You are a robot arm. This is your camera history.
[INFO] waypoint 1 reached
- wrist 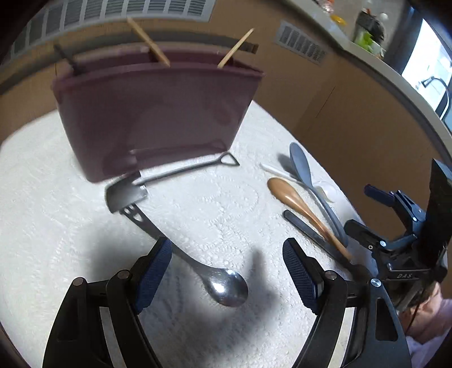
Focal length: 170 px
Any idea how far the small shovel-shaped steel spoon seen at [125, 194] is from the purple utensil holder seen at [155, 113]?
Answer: 7.8cm
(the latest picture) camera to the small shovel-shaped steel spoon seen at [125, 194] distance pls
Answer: 13.9cm
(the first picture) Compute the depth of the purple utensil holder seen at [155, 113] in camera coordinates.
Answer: 11.2cm
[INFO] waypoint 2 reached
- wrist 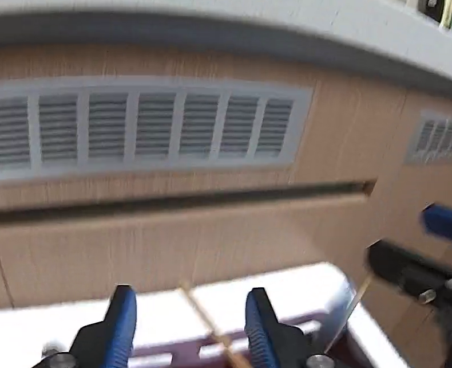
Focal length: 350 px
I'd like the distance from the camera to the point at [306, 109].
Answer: 32.6cm
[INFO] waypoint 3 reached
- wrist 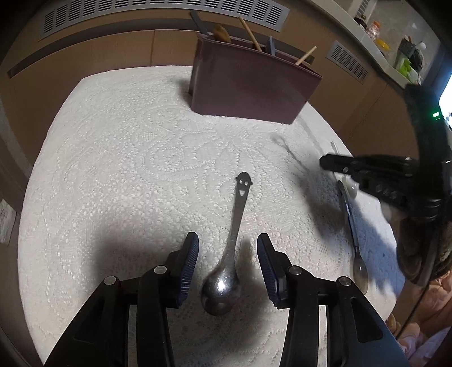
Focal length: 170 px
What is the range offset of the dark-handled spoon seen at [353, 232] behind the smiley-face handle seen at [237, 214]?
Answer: 3.1cm
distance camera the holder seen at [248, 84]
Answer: 19.9cm
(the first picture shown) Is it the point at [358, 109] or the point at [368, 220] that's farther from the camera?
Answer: the point at [368, 220]
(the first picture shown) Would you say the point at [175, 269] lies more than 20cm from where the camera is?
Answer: no
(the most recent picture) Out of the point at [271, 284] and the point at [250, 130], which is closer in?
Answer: the point at [271, 284]
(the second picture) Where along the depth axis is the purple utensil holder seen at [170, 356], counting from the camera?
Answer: 19.1cm
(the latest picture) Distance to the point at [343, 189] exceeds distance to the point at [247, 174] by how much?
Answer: 4.0cm
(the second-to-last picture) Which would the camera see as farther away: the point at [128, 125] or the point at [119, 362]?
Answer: the point at [128, 125]
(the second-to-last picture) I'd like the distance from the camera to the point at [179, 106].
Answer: 27.3cm
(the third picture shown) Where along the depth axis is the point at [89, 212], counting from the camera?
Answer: 12.4cm
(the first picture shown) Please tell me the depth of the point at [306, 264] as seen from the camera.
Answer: 7.9cm
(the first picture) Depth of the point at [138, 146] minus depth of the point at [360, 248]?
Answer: -5.4cm
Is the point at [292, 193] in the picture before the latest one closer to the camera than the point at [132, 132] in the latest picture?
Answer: no
